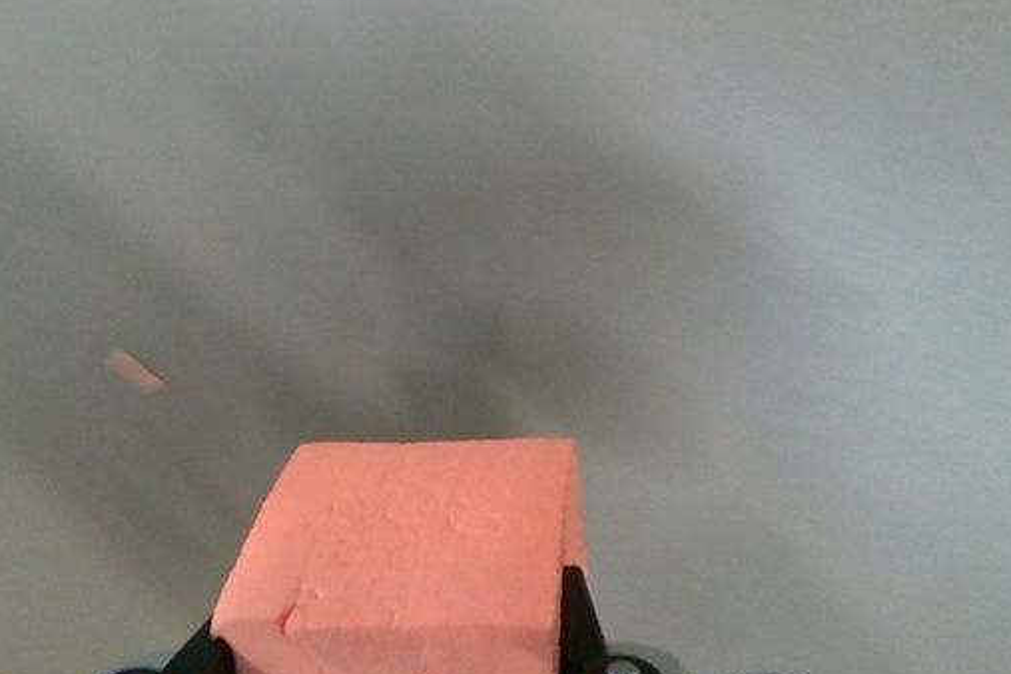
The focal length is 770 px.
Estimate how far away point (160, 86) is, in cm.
30.6
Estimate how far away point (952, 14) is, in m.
0.224
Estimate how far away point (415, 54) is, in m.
0.274
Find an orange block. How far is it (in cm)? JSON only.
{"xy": [389, 607], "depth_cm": 12.9}
